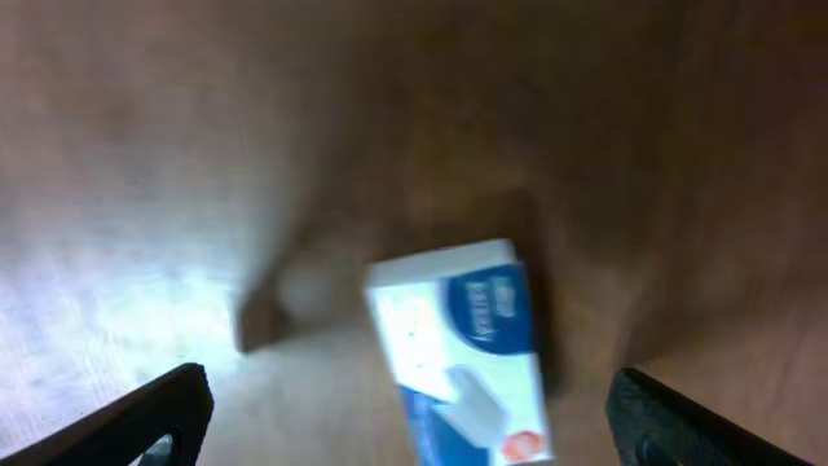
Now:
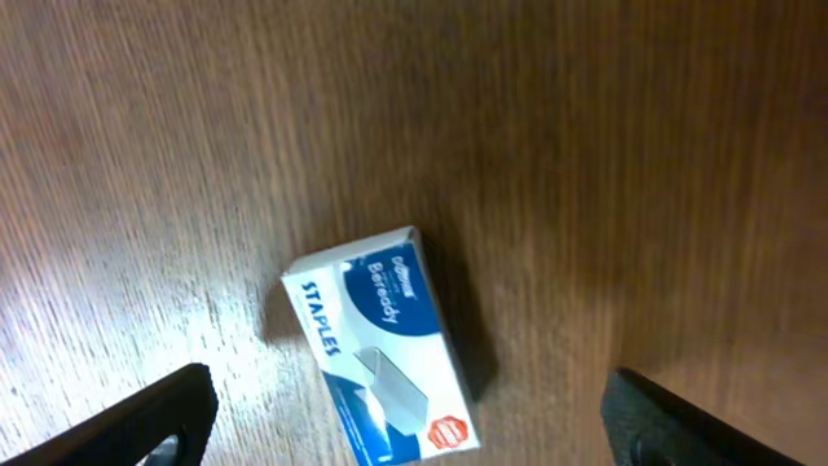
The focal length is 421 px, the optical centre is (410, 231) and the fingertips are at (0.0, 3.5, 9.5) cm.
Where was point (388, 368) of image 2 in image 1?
[473, 385]
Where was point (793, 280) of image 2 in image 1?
out of view
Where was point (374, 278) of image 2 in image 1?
[472, 298]
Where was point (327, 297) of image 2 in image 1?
[419, 313]
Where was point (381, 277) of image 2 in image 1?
[481, 297]
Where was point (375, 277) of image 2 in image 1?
[474, 297]
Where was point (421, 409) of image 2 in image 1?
[500, 425]
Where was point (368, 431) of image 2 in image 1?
[440, 442]
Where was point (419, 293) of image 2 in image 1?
[520, 315]
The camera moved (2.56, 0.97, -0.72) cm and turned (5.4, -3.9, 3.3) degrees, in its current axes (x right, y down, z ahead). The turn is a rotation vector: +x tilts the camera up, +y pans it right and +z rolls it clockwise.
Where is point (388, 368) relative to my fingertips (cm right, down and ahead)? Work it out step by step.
Match in image 1: (473, 385)
Lens distortion: small
Corrected for the turn = (473, 385) rotated by (-5.4, 3.9, -3.3) degrees = (516, 429)
Disparity in x = 516 - 388 = 128 px
Pixels from centre = 516 - 410 = 106 px
Depth = (focal length * move right - pixels from centre * move ahead) / disparity = (421 * 2.56 - 106 * (-0.72)) / 128 = (1077.76 - (-76.32)) / 128 = 1154.08 / 128 = 9.0 cm
Right of the camera = (x - centre x) * depth / focal length = (388 - 410) * 9.0 / 421 = -0.5 cm
Down from the camera = (y - centre y) * depth / focal length = (368 - 231) * 9.0 / 421 = 2.9 cm
Offset = (right, down, depth) - fingertips = (-0.5, 2.9, 9.0) - (0.0, 3.5, 9.5) = (-0.5, -0.6, -0.5) cm
Between the fingers? yes
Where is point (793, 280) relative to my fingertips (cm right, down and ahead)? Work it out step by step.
Match in image 1: out of view, so can't triangulate
Depth ~ 9.4 cm
Right of the camera ~ 8.7 cm
Down from the camera ~ 1.1 cm
Offset = (right, down, depth) - fingertips = (8.7, 1.1, 9.4) - (0.0, 3.5, 9.5) = (8.7, -2.4, -0.1) cm
Between the fingers? no
